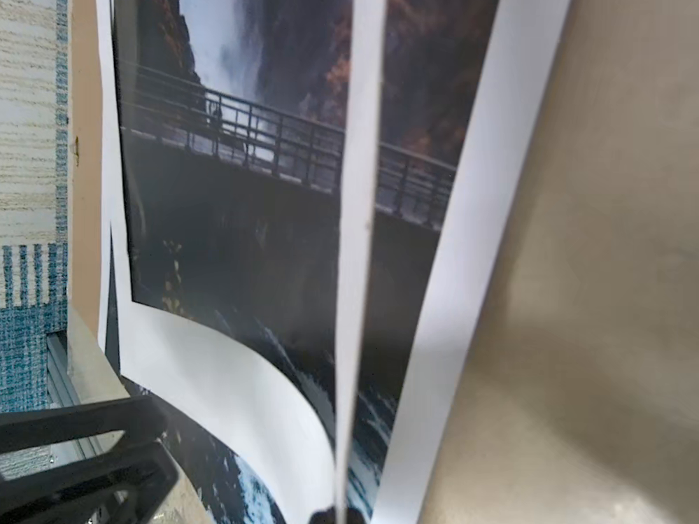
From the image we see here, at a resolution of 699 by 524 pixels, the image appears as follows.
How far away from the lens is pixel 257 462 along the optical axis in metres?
0.203

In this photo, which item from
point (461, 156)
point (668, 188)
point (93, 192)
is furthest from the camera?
point (93, 192)

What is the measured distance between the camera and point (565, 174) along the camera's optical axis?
0.344 feet

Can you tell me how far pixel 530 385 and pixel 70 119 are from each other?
0.402m

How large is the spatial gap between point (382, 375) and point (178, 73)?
17.0cm

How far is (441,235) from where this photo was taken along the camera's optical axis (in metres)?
0.128

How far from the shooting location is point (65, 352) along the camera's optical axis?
0.507 meters

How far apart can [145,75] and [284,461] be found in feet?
0.658

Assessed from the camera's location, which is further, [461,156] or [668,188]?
[461,156]

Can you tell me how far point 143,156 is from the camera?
26.6 cm

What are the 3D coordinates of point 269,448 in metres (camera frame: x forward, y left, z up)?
(0.195, 0.034, -0.074)

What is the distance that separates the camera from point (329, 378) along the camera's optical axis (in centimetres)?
16.5

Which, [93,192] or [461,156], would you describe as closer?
[461,156]

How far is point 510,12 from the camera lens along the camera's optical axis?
0.357 ft

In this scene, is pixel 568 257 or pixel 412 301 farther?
pixel 412 301

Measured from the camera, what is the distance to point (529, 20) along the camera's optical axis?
106mm

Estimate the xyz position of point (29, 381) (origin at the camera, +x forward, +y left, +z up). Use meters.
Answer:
(0.546, 0.381, -0.134)

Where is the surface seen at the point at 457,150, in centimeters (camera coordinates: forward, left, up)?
(12.2, -2.7, 2.6)

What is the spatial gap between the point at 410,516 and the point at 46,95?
493 millimetres

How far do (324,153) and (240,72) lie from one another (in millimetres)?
60

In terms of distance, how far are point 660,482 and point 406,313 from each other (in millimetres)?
68

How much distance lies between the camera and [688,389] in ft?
0.302

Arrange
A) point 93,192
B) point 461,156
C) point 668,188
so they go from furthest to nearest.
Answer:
point 93,192, point 461,156, point 668,188
